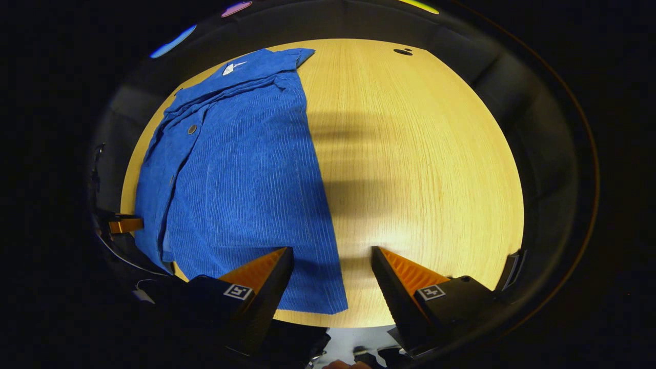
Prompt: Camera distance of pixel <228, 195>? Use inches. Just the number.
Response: 6.2

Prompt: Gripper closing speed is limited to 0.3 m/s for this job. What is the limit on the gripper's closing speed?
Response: The gripper's closing speed is limited to 0.3 m/s.

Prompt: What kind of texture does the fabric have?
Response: The fabric has fine parallel ridges, like corduroy.

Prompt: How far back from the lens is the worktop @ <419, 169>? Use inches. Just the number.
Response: 6.1

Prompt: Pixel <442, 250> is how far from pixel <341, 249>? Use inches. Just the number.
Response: 4.2

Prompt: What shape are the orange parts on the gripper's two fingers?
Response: The orange parts look roughly triangular.

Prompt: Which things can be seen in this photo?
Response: A folded blue garment, a wooden table, a small dark object near the table's far edge, and two gripper fingers are in view.

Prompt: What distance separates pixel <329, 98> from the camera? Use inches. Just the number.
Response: 7.8

